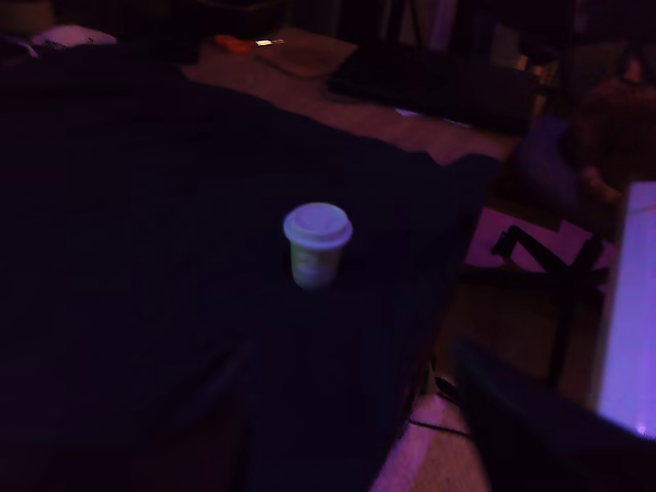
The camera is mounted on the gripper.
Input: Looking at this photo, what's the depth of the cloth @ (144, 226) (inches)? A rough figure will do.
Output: About 11 inches
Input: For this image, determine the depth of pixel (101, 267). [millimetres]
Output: About 258 millimetres
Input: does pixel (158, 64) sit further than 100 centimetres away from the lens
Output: No
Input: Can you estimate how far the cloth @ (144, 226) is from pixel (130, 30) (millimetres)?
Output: About 413 millimetres
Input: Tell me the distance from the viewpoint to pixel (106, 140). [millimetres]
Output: About 364 millimetres
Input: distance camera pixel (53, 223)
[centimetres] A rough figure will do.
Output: About 28 centimetres
